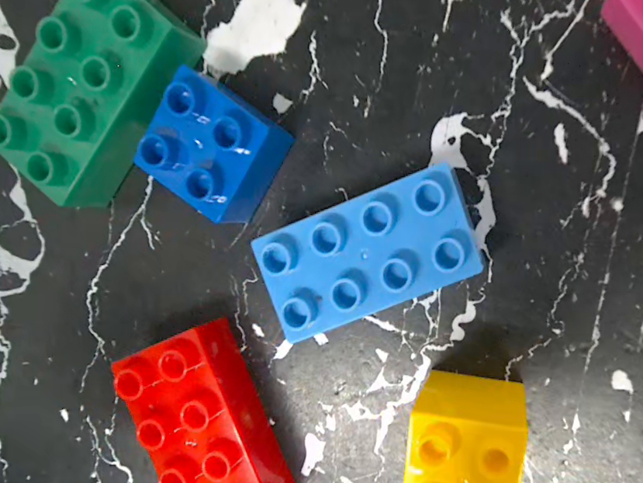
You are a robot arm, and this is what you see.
<question>Where along the depth axis is the spot at (221, 374), counting from the camera (cm)? Just the number.</question>
<answer>18.0</answer>
<question>From this vantage point, how far off is the spot at (588, 265) (cm)? Just the number.</question>
<answer>15.1</answer>
<question>the camera and the spot at (371, 144) less than 23 centimetres apart?</question>
<answer>yep</answer>
<question>How far is the spot at (222, 105) from me, looking through this camera (cm)? Just the number.</question>
<answer>17.0</answer>
<question>How far from the camera would you say the spot at (15, 105) is (cm)? Just the number.</question>
<answer>19.3</answer>
